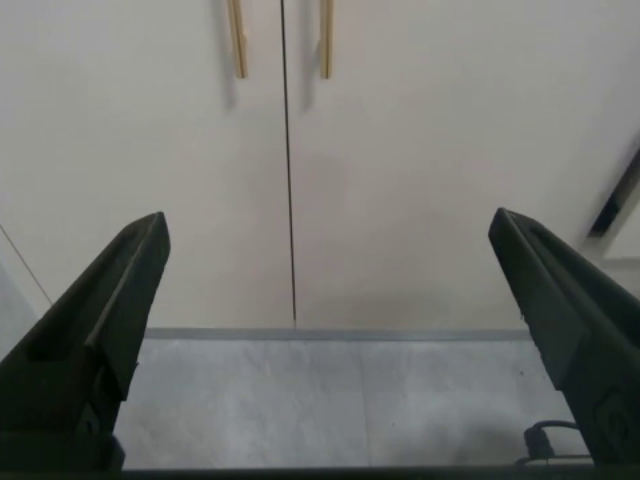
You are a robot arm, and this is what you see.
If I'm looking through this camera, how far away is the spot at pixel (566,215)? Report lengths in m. 0.588
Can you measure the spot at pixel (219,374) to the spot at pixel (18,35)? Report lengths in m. 0.609
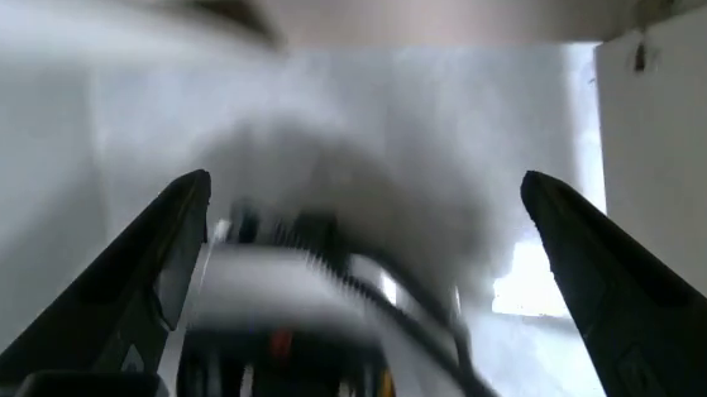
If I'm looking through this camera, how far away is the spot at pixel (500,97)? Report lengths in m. 0.636
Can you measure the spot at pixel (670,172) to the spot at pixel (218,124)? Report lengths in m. 0.649
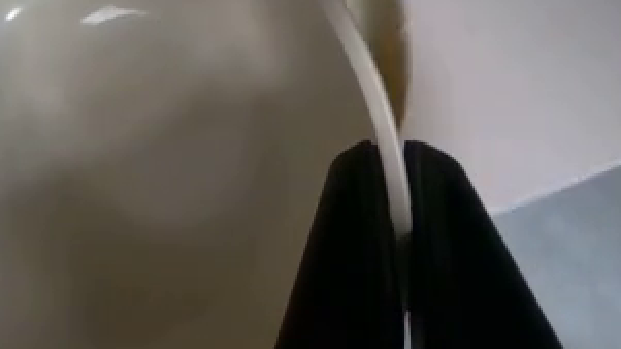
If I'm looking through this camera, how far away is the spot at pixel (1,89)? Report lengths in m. 0.183
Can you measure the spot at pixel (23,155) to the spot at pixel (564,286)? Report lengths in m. 0.517
